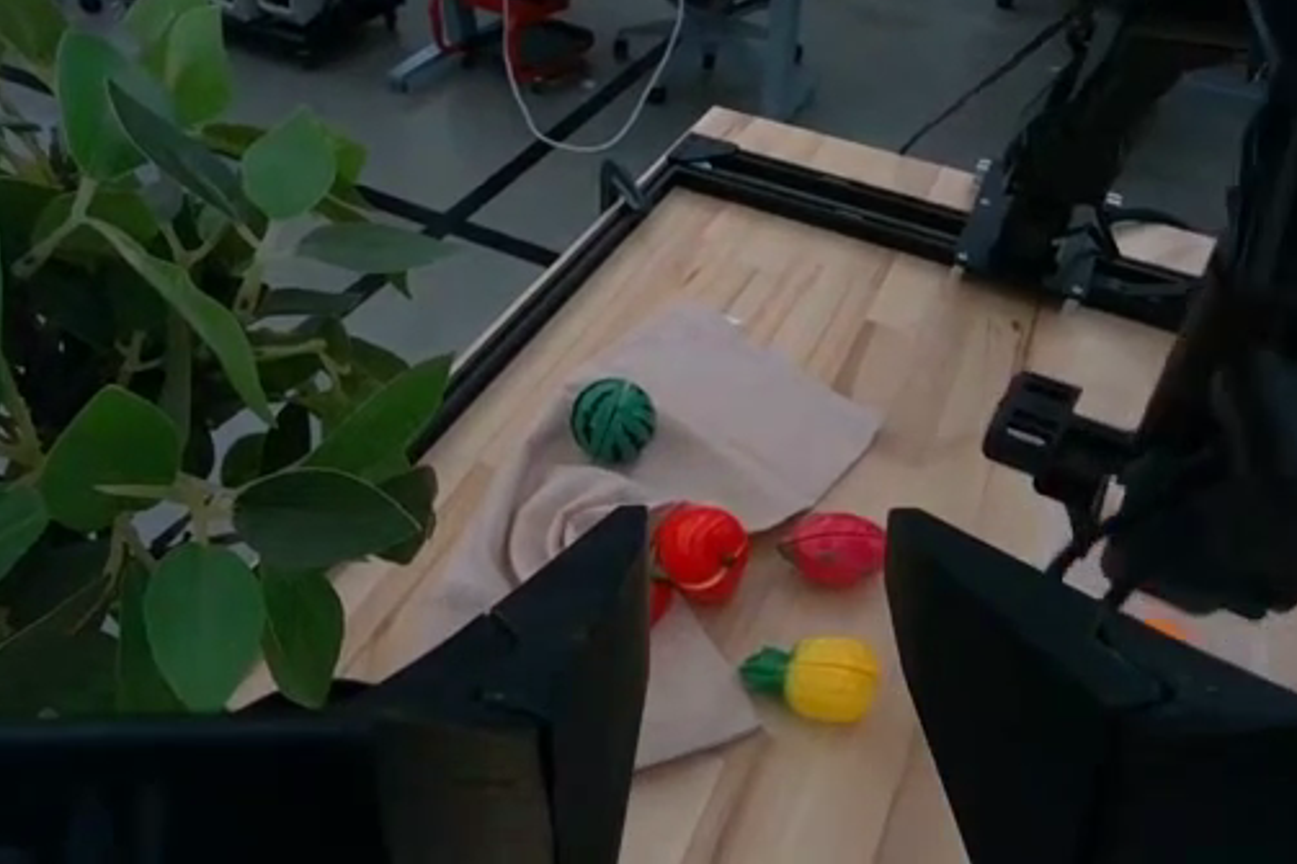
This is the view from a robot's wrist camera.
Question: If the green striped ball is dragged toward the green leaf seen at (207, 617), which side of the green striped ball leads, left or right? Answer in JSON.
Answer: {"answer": "left"}

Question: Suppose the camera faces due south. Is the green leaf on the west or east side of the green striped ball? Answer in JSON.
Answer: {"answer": "east"}

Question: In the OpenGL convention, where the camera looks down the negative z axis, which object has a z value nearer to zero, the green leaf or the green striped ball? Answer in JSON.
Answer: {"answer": "the green leaf"}

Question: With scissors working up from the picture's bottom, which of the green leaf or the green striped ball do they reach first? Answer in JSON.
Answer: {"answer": "the green leaf"}

